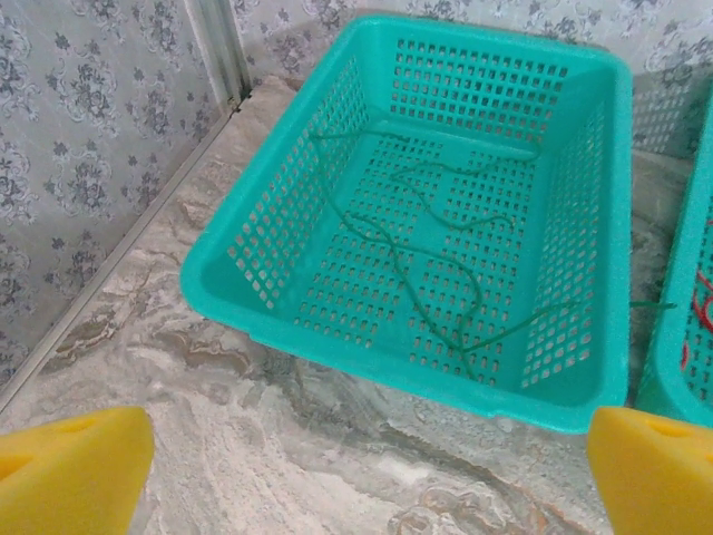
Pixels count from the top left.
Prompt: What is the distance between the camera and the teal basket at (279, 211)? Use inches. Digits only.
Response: 13.5

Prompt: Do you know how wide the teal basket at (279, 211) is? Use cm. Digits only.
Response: 26.0

